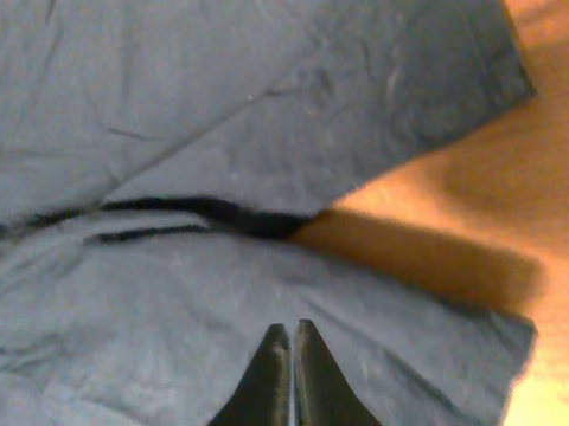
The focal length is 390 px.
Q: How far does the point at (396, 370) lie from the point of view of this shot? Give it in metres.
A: About 0.178 metres
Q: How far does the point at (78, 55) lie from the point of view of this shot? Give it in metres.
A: About 0.279 metres
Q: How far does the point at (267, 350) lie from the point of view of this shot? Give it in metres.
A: About 0.076 metres
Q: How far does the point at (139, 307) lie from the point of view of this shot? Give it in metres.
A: About 0.234 metres
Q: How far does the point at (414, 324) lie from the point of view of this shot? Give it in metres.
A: About 0.171 metres
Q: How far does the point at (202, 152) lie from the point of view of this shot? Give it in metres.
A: About 0.230 metres
